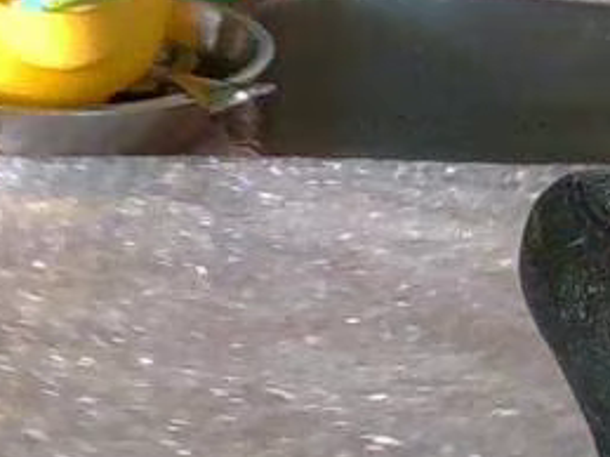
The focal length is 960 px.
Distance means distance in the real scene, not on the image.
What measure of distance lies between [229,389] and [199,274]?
4.4cm

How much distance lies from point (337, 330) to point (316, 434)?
0.113ft

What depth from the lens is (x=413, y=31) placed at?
597mm

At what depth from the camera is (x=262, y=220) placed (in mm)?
269

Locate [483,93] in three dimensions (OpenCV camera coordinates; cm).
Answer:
(11.2, -8.7, 62.0)

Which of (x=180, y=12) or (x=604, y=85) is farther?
(x=604, y=85)

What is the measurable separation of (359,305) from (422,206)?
5.3 cm

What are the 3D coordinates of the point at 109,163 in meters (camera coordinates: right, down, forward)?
(-0.061, -0.020, 0.292)

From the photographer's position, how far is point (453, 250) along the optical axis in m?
0.260

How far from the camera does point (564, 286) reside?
101 mm

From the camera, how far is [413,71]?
609 millimetres

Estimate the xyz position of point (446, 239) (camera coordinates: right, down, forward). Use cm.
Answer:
(3.7, 0.2, 26.6)

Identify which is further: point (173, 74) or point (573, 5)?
point (573, 5)

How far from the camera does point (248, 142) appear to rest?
347mm

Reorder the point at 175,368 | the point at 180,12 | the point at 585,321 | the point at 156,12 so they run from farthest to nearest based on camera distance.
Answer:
the point at 180,12 > the point at 156,12 > the point at 175,368 > the point at 585,321

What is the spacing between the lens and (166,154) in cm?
31.4

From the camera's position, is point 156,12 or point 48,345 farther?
point 156,12

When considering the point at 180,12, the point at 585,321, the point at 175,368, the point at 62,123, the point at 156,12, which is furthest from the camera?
the point at 180,12

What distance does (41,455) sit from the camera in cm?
18.8

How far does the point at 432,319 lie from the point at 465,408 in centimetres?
3.0

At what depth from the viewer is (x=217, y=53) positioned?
1.218ft
